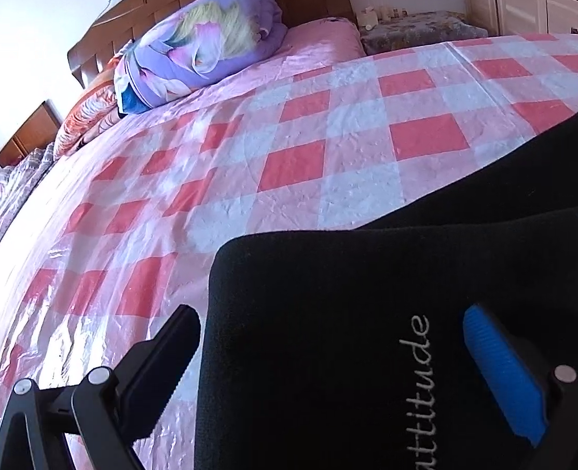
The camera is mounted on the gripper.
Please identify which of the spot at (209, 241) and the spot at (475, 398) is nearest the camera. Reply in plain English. That's the spot at (475, 398).
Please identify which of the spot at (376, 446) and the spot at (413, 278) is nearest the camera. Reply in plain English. That's the spot at (376, 446).
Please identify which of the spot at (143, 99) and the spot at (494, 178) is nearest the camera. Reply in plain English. That's the spot at (494, 178).
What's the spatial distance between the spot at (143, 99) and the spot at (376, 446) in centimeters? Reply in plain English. Around 126.9 cm.
